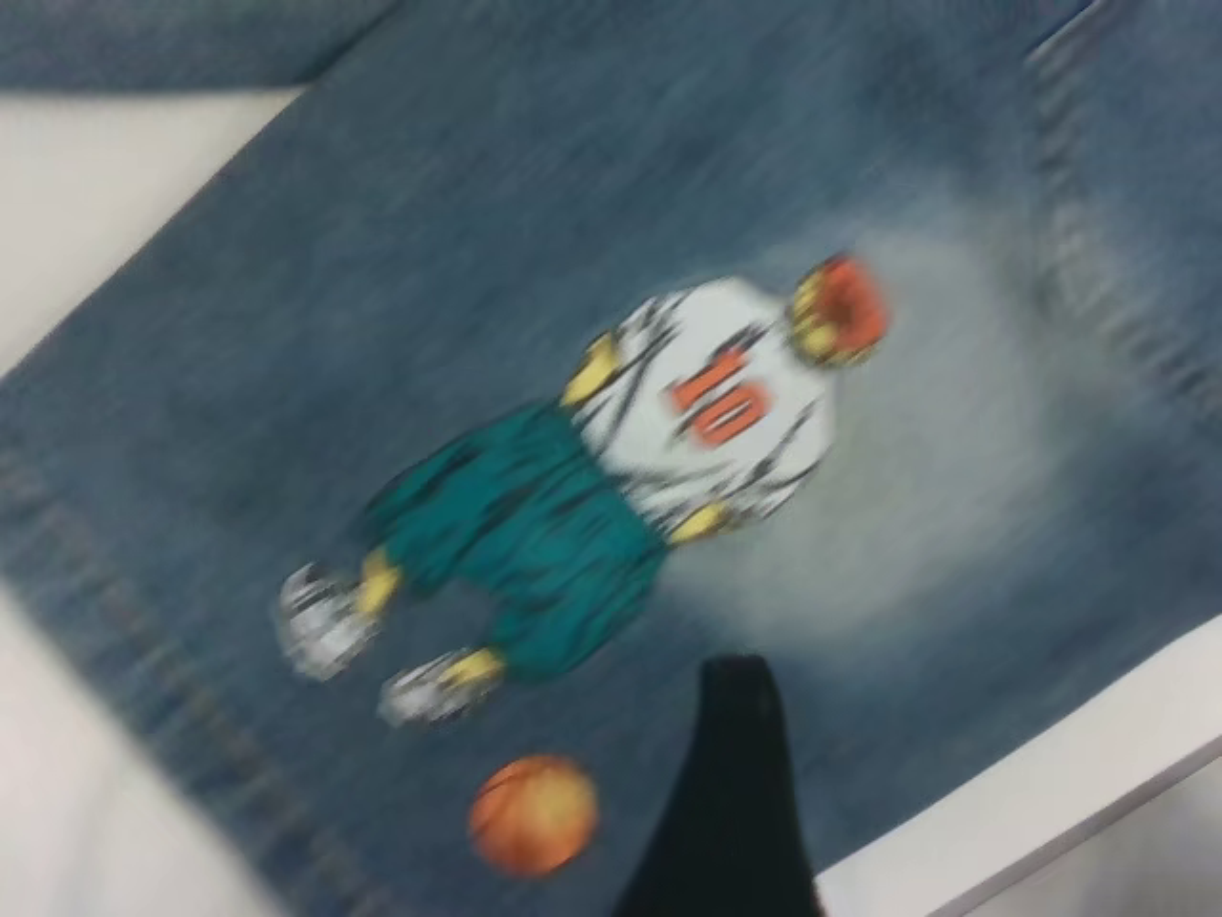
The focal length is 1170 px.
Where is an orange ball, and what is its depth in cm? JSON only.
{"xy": [533, 812], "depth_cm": 27.8}
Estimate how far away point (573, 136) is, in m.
0.26
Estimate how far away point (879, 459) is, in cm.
27.5
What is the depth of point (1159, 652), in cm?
28.7
